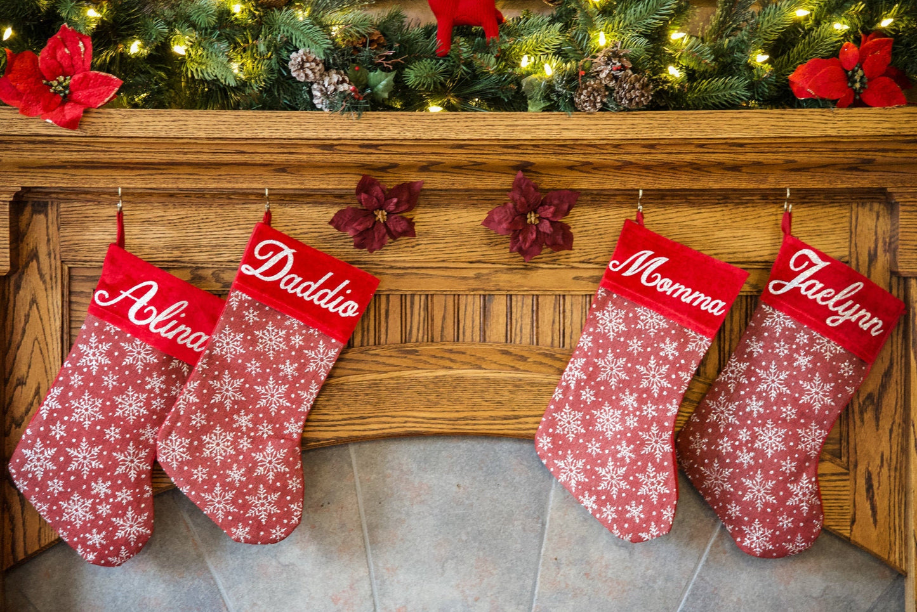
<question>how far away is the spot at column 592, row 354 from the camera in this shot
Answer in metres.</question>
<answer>1.004 metres from the camera.</answer>
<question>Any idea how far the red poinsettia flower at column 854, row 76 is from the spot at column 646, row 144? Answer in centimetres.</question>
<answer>Roughly 28.9 centimetres in a straight line.</answer>
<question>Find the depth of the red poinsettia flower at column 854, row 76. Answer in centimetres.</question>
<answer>92.7 centimetres from the camera.</answer>
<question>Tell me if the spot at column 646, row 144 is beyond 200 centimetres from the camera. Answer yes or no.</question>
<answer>No.</answer>
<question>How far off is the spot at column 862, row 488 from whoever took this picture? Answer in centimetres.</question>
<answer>Close to 104.2 centimetres.</answer>
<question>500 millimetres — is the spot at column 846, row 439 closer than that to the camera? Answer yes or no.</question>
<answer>No.</answer>
